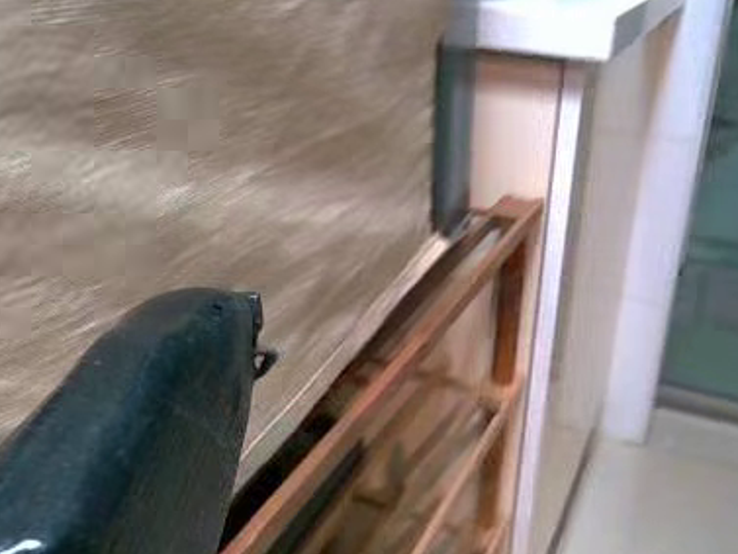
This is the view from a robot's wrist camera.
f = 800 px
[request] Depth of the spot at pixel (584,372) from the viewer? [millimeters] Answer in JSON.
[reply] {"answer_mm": 936}
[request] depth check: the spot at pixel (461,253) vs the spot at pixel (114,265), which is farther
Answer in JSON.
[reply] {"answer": "spot at pixel (461,253)"}
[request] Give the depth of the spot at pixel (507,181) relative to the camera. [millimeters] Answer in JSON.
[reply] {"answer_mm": 680}
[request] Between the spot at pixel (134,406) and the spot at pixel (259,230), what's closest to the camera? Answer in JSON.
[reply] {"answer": "spot at pixel (134,406)"}
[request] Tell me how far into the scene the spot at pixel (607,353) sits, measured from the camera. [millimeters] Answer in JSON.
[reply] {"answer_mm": 1077}
